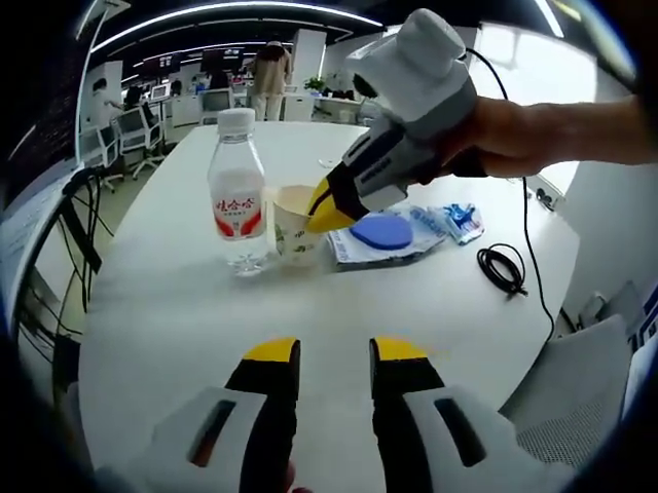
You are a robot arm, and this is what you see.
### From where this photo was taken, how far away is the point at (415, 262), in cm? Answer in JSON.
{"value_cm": 29.7}

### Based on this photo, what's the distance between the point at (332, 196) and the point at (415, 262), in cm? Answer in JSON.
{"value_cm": 18.2}

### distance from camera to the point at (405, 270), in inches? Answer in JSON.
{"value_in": 11.1}

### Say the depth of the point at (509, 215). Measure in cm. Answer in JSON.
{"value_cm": 56.2}

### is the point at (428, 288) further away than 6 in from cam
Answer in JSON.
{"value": true}

